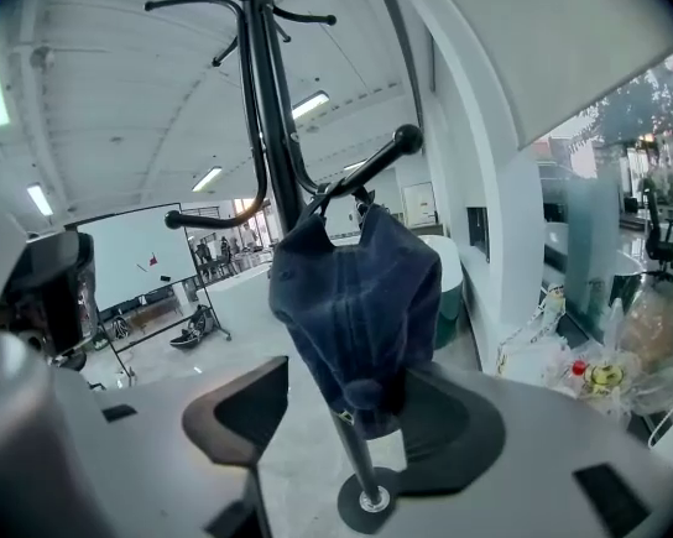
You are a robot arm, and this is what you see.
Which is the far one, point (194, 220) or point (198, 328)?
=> point (198, 328)
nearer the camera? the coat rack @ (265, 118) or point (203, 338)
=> the coat rack @ (265, 118)
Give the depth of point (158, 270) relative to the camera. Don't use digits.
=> one hundred fifty-nine centimetres
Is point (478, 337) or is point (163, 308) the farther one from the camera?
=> point (163, 308)
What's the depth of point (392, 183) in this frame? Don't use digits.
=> four hundred forty-five centimetres
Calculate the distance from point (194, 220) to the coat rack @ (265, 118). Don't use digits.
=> fourteen centimetres
